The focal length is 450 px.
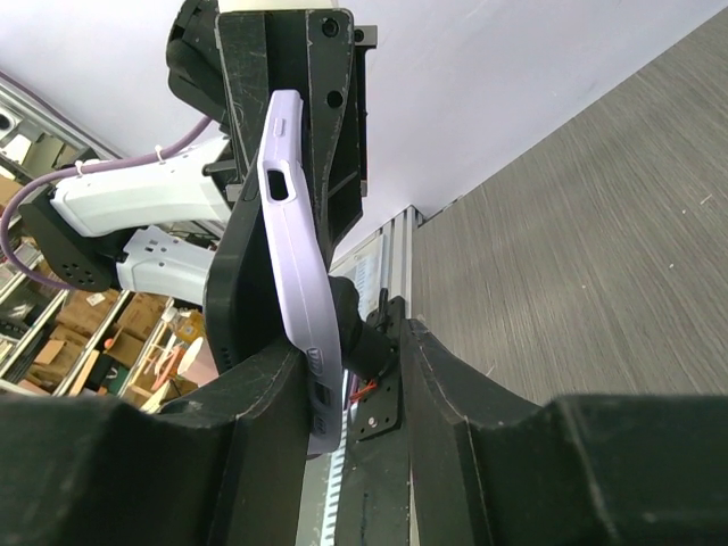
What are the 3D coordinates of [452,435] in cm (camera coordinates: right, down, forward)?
(1.2, 2.2, 6.1)

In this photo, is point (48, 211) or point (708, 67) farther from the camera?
point (708, 67)

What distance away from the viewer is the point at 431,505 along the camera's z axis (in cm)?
7.9

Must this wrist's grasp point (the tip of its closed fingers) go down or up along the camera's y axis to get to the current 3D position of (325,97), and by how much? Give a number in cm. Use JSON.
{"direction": "up", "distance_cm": 9.7}

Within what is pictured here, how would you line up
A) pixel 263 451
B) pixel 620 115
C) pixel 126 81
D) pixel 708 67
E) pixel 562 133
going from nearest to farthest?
pixel 263 451
pixel 708 67
pixel 620 115
pixel 562 133
pixel 126 81

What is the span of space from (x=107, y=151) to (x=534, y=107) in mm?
680

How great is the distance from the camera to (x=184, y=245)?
481mm

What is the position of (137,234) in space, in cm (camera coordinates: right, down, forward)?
(-24.2, -4.0, 46.8)

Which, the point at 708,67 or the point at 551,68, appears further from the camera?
the point at 551,68

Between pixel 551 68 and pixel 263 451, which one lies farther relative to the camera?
pixel 551 68

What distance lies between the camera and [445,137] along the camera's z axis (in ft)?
2.21

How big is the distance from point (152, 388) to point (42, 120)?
2684 millimetres

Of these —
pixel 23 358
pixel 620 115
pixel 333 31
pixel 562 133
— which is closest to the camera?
pixel 333 31

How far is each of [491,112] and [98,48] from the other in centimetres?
57.2

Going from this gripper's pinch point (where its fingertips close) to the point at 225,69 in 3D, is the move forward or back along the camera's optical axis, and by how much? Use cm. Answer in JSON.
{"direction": "forward", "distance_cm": 5.2}

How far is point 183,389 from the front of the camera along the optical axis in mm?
2861

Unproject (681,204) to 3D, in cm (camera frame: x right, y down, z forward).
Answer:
(27.4, -5.9, 38.2)

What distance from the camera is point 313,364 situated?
0.379 ft

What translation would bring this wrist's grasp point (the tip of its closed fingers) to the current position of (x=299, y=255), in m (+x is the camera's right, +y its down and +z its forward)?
(-0.014, -0.022, -0.035)

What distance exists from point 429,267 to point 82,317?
374.7 centimetres

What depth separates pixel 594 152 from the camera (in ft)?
1.65

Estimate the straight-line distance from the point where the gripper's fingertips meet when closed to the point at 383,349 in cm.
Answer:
40.2

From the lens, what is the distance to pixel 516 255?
0.51m

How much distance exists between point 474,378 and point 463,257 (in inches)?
19.72

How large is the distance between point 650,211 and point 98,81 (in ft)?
2.46

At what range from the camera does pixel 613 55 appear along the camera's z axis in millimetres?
571

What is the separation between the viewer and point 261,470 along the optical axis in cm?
7.1
